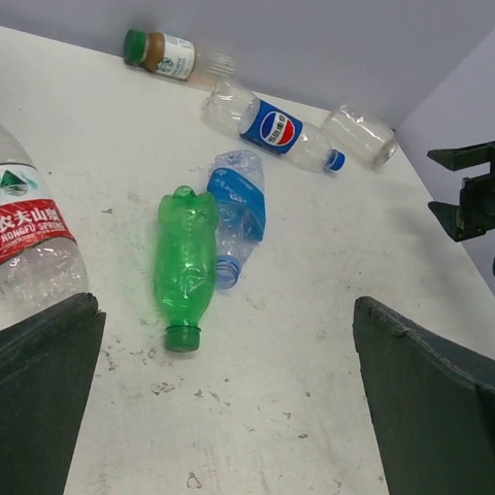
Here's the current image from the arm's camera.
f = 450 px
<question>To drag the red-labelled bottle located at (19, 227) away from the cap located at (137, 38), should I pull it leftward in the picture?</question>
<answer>yes</answer>
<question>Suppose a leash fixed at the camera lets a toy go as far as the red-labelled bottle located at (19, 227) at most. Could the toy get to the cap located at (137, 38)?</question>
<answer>no</answer>
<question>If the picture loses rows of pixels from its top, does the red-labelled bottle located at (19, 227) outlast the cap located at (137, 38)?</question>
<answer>yes</answer>
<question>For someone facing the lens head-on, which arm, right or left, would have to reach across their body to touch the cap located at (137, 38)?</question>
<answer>left</answer>
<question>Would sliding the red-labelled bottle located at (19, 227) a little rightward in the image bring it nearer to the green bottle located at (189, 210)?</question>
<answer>yes</answer>
